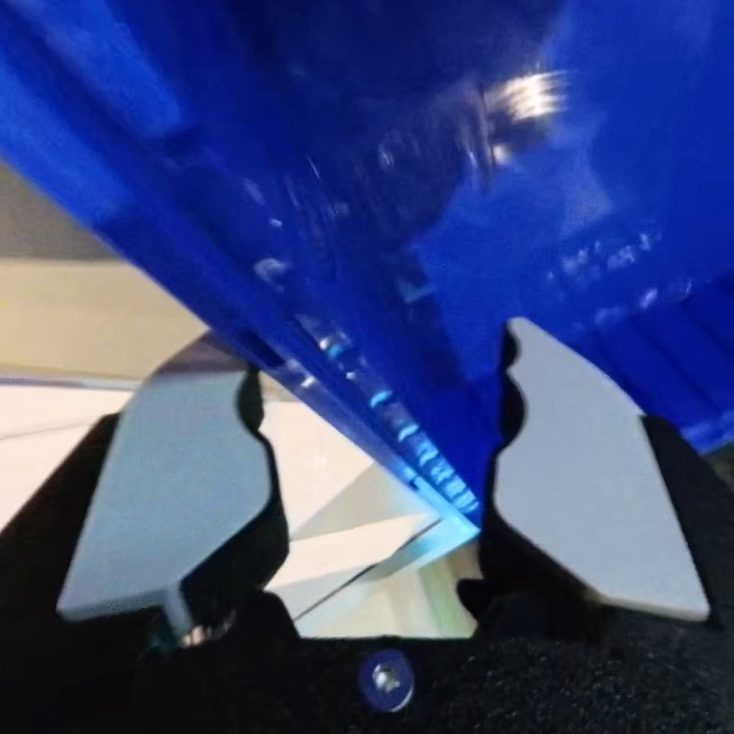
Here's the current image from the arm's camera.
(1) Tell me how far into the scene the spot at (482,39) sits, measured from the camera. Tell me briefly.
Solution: Looking through the camera, the spot at (482,39) is about 5.9in away.
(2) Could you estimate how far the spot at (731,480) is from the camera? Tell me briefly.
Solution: The camera sees the spot at (731,480) at a depth of 107.1in.
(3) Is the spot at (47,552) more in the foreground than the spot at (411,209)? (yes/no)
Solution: yes
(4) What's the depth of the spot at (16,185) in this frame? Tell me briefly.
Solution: Seen from the camera, the spot at (16,185) lies at a depth of 6.2in.
